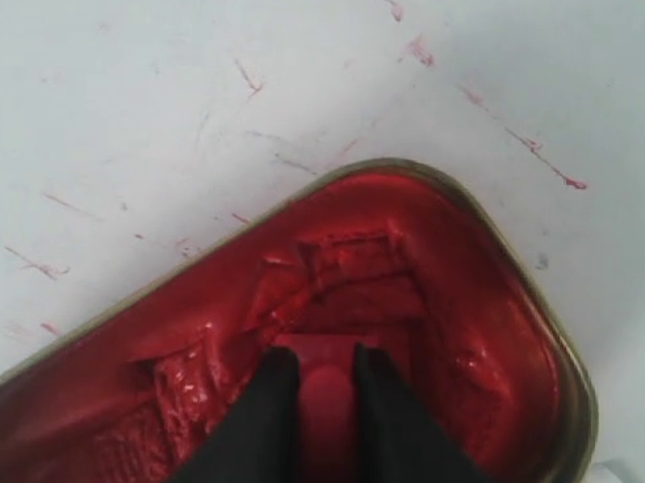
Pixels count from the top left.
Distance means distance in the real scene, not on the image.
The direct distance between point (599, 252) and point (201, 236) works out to 0.089 meters.
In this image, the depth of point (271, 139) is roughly 0.145 meters.
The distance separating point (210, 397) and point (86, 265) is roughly 0.041 meters.
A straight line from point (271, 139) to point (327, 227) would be 0.025 meters long.
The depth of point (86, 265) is 0.142 meters.
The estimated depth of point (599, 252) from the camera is 0.147 meters.
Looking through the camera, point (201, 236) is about 0.144 meters away.
